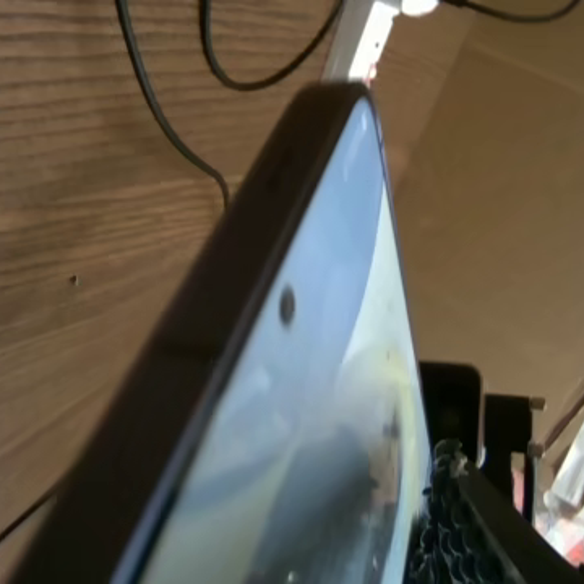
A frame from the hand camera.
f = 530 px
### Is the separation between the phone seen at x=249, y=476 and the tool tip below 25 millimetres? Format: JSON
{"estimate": false}

